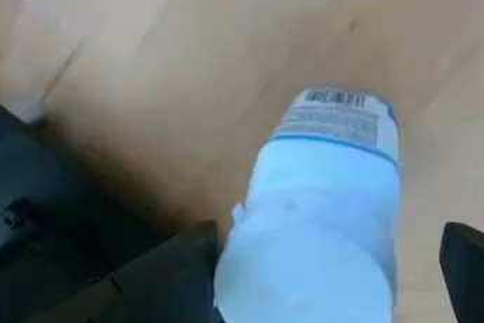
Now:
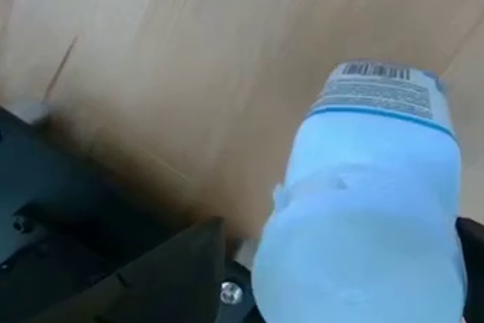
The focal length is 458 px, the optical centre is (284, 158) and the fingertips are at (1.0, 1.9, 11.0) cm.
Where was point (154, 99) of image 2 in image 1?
[150, 109]
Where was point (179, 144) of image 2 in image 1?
[171, 153]
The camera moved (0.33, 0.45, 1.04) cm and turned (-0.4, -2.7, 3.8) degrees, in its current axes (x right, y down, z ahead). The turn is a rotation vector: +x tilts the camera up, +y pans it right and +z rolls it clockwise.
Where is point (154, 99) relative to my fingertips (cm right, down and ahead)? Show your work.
Match in image 1: (150, 109)
Lens distortion: small
Without the rotation = (150, 109) rotated by (0.4, 2.7, -3.8) degrees = (170, 115)
Parallax in x = 170 - 154 = 16 px
Pixels from centre = 170 - 284 = -114 px
Depth = (focal length * move right - pixels from centre * move ahead) / parallax = (458 * 0.33 - (-114) * 1.04) / 16 = (151.14 - (-118.56)) / 16 = 269.7 / 16 = 16.9 cm
Right of the camera = (x - centre x) * depth / focal length = (154 - 284) * 16.9 / 458 = -4.8 cm
Down from the camera = (y - centre y) * depth / focal length = (99 - 158) * 16.9 / 458 = -2.2 cm
Offset = (right, down, depth) - fingertips = (-4.8, -2.2, 16.9) - (1.0, 1.9, 11.0) = (-5.8, -4.1, 5.9) cm
Between the fingers? no
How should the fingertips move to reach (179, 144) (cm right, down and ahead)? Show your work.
Match in image 1: (171, 153)
Lens distortion: small
Without the rotation = (171, 153) rotated by (0.4, 2.7, -3.8) degrees = (193, 157)
Parallax in x = 193 - 179 = 14 px
Pixels from centre = 193 - 284 = -91 px
Depth = (focal length * move right - pixels from centre * move ahead) / parallax = (458 * 0.33 - (-91) * 1.04) / 14 = (151.14 - (-94.64)) / 14 = 245.78 / 14 = 17.6 cm
Right of the camera = (x - centre x) * depth / focal length = (179 - 284) * 17.6 / 458 = -4.0 cm
Down from the camera = (y - centre y) * depth / focal length = (144 - 158) * 17.6 / 458 = -0.5 cm
Offset = (right, down, depth) - fingertips = (-4.0, -0.5, 17.6) - (1.0, 1.9, 11.0) = (-5.0, -2.4, 6.6) cm
Between the fingers? no
